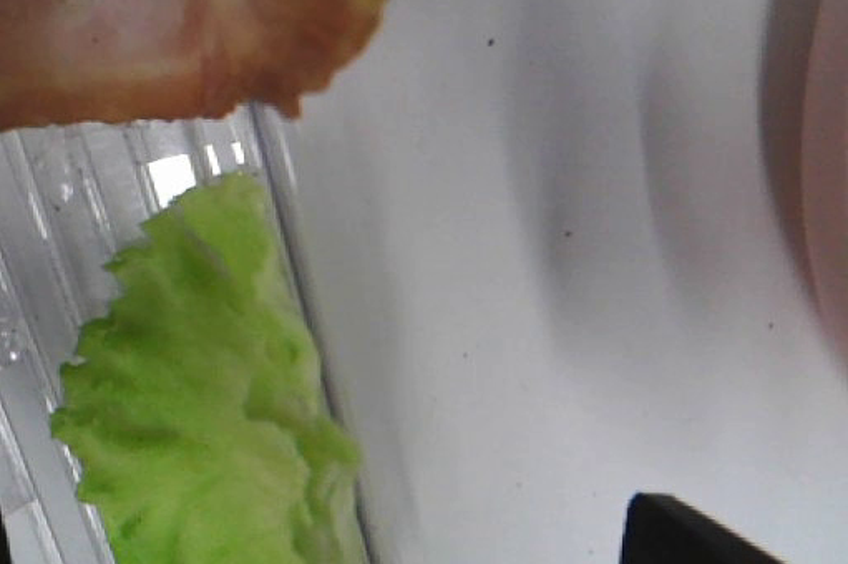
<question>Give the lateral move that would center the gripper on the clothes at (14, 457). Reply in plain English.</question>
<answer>I can't spot any clothes.</answer>
